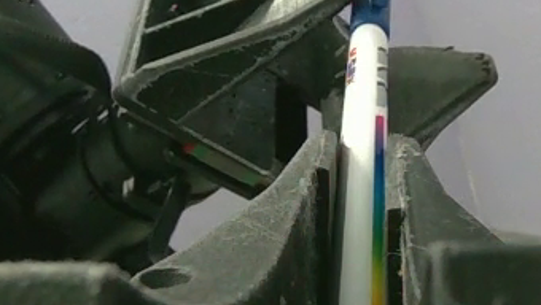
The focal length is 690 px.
1. Find how much deeper point 486,197 is than point 86,105 in this image. (in centimeters) No need to be exact. Return JSON.
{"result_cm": 69}
2. Find how much deeper point 67,108 is than point 441,193 in this image. (in centimeters) No need to be exact. Return JSON.
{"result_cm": 19}
3. Find how much deeper point 291,177 is than point 447,220 in this image. (in centimeters) No need to be exact. Return JSON.
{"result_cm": 3}
4. How much distance separates the camera from point 75,30 in centimeters? No need to be exact. Return JSON.
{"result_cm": 75}
